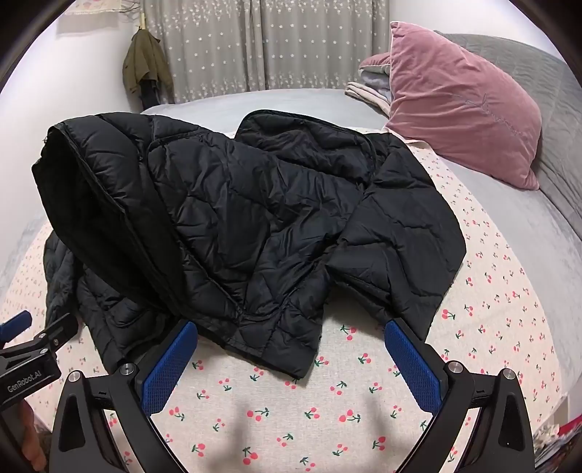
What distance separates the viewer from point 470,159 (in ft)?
1.442

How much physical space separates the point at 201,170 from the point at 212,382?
0.194 m

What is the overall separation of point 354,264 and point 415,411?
154 mm

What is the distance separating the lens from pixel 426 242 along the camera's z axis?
22.0 centimetres

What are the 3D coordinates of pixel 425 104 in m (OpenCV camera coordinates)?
(0.349, -0.390, 0.416)

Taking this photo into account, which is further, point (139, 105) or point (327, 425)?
point (139, 105)

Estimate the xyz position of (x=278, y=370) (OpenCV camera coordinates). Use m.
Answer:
(-0.012, 0.103, 0.179)

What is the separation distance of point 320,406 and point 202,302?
0.441ft

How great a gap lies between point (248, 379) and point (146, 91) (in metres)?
2.642

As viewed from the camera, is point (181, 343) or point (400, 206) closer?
point (181, 343)

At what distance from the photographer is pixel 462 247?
24.1 centimetres

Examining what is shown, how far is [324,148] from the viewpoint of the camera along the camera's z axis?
0.932 feet

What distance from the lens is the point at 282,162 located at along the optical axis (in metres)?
0.255

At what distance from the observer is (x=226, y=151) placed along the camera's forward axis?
0.692ft

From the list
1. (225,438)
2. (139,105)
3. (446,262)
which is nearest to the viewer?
(225,438)

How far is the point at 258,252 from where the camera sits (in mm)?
216

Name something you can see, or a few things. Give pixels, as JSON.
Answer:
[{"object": "pink velvet pillow", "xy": [461, 102]}, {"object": "grey bedspread", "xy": [509, 226]}, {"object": "starred curtain", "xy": [261, 43]}, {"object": "olive coat", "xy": [146, 65]}]

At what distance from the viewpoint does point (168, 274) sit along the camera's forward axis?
0.151m
